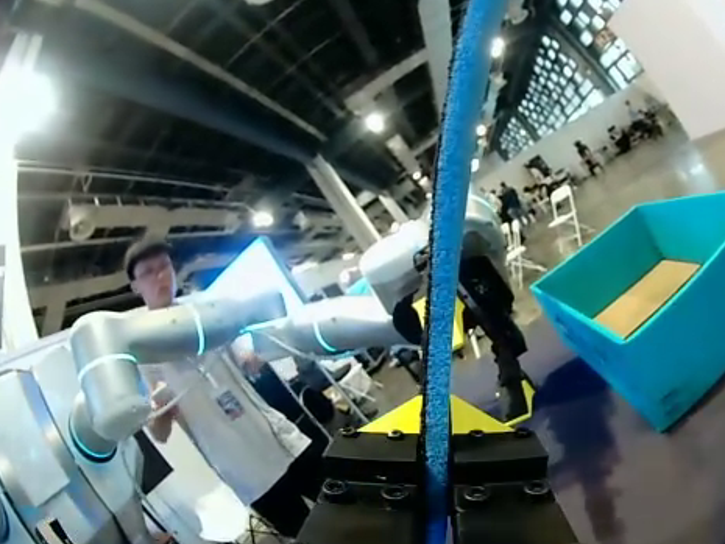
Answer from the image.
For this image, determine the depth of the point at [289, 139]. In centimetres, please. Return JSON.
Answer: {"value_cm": 604}
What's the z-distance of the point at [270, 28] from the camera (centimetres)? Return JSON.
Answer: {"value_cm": 381}
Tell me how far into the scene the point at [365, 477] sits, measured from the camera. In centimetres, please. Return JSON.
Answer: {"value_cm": 7}
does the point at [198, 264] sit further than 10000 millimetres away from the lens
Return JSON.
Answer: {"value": false}
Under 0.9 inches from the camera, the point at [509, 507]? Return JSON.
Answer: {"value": false}
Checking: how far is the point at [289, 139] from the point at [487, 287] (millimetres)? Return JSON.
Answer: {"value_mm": 6536}
